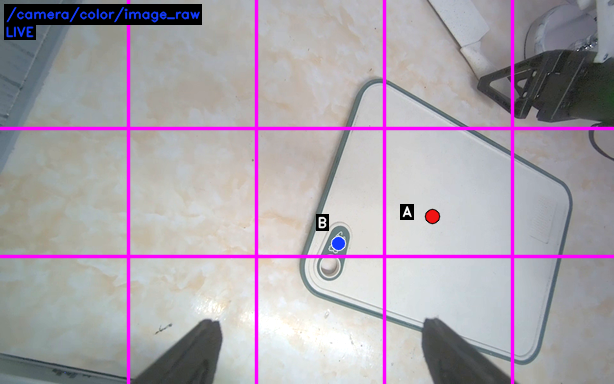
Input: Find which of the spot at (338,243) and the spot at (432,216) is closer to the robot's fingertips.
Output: spot at (338,243)
